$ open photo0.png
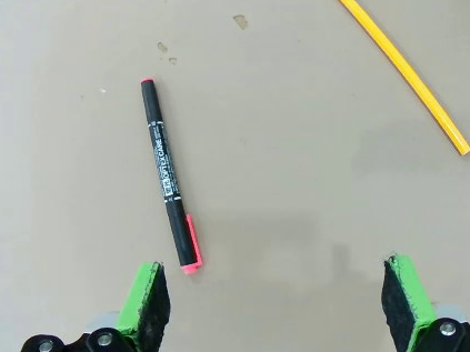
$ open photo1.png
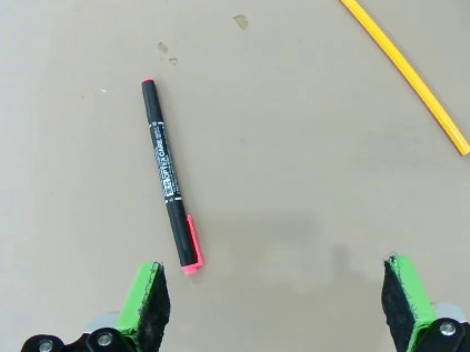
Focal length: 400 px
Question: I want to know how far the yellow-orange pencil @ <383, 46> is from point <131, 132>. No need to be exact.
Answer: 180 mm.

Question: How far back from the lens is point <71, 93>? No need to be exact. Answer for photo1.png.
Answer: 289 mm.

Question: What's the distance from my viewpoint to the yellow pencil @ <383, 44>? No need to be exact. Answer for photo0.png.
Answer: 237 mm.

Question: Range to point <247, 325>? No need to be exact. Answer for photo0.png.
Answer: 248 mm.

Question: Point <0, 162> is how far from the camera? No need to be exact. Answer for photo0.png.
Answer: 301 mm.

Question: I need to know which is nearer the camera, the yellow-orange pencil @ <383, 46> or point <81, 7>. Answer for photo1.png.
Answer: The yellow-orange pencil @ <383, 46>.

